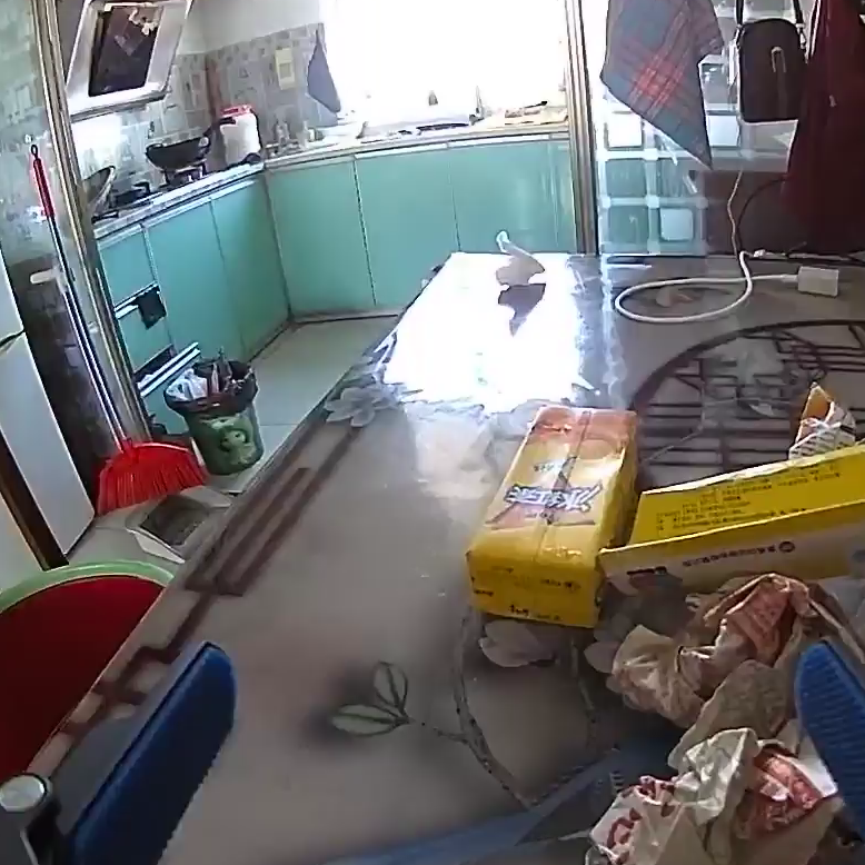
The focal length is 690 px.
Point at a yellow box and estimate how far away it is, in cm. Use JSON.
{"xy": [556, 511], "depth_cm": 30.5}
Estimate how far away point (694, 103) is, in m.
1.043
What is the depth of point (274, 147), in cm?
286.3
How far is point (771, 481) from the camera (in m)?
0.271
